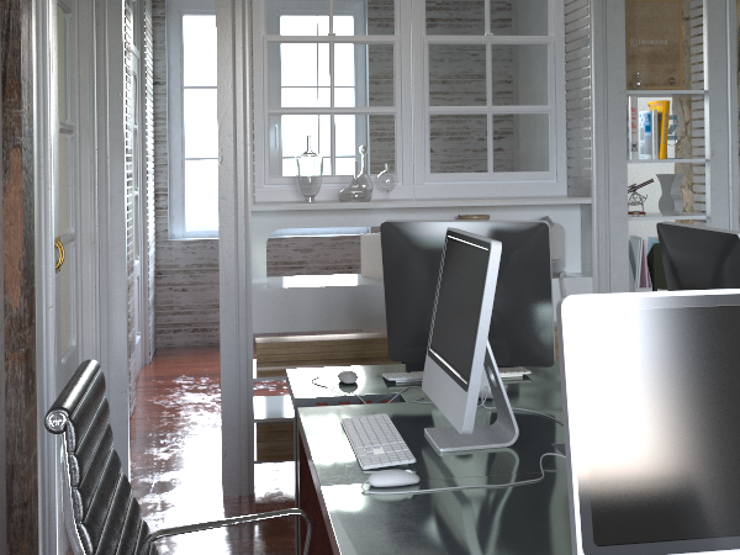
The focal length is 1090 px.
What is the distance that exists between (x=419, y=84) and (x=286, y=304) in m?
1.19

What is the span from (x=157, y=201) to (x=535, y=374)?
212 inches

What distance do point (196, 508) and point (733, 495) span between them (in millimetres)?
3381

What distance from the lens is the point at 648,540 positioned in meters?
1.41

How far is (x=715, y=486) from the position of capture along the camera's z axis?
143cm

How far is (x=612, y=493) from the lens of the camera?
4.63 ft

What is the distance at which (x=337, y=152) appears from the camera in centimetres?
496

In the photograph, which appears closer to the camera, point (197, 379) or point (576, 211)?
point (576, 211)

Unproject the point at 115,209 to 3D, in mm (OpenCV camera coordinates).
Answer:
(-1044, -283, 4509)

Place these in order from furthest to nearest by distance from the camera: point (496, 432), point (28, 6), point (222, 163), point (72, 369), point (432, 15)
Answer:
point (432, 15), point (222, 163), point (72, 369), point (28, 6), point (496, 432)

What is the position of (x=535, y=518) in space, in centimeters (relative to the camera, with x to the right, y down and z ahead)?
(30, 44, 205)

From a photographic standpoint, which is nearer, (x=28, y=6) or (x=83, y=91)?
(x=28, y=6)

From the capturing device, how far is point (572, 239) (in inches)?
196

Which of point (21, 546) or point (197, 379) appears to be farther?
point (197, 379)

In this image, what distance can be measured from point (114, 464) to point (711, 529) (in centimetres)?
113

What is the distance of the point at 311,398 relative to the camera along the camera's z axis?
10.2 ft

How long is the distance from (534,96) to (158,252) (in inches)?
159

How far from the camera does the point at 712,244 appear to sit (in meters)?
2.56

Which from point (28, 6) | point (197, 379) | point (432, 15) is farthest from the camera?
point (197, 379)

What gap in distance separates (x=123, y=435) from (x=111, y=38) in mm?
1629

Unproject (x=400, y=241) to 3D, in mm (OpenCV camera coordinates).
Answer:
(86, -104, 3108)

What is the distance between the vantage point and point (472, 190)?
16.5 feet

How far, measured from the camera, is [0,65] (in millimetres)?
2819
